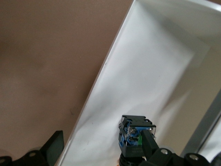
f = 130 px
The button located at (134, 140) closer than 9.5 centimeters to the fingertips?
Yes
